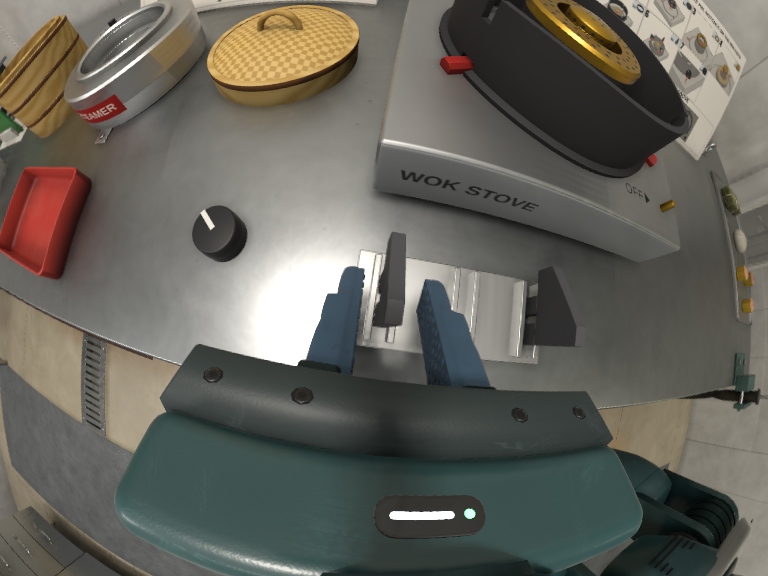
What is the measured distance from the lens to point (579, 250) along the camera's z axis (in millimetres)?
245

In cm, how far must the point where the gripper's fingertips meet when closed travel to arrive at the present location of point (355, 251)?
7.8

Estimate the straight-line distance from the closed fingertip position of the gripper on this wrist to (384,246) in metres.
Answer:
0.078

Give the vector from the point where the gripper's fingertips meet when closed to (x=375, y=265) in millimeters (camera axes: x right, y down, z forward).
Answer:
(-10, -16, 49)

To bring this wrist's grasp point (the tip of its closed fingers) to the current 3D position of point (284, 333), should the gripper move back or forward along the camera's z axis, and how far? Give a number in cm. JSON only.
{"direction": "forward", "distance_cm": 5.3}

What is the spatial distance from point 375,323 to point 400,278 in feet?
0.154

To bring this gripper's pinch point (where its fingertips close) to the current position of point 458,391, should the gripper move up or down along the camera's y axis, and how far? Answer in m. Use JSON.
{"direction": "down", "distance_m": 0.024}

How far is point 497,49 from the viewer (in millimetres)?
136

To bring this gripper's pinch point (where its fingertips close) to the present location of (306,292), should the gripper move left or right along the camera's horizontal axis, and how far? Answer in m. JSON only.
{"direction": "left", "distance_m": 0.061}

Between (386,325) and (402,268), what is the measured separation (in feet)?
0.103

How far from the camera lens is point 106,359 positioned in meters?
0.850

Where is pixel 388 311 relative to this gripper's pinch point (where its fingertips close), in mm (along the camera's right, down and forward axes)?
(-2, 10, -14)

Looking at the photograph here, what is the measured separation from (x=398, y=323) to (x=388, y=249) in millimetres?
55

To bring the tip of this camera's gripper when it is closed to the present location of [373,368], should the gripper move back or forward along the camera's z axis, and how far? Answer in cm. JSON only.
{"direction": "forward", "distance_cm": 5.6}

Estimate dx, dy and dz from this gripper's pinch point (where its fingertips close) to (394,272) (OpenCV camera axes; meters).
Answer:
(0.001, -0.009, -0.001)

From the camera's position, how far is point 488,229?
0.773 feet

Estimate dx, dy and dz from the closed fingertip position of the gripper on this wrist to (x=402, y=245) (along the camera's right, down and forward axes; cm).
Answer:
(0.7, -2.5, 1.4)

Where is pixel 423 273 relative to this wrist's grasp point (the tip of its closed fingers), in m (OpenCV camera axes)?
(0.026, -0.012, 0.067)

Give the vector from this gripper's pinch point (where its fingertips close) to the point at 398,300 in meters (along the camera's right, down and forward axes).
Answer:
(0.003, 0.005, -0.013)

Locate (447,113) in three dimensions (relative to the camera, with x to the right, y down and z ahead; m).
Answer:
(0.041, -0.112, 0.164)
